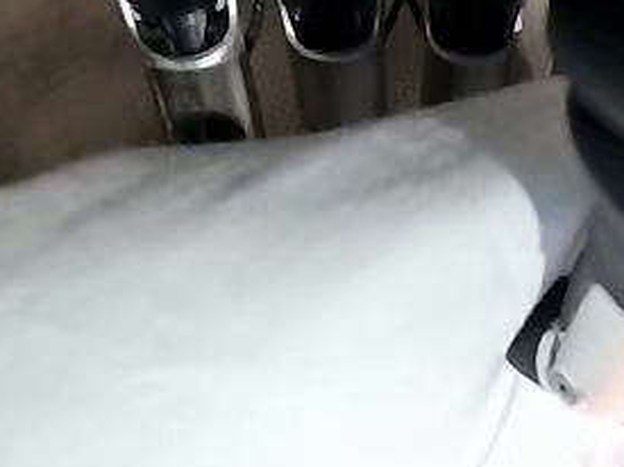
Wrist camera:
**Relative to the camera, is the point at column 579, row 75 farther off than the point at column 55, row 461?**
no

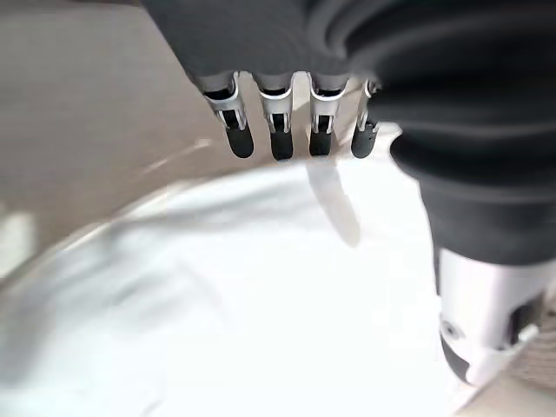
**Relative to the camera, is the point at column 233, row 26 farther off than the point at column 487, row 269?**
no

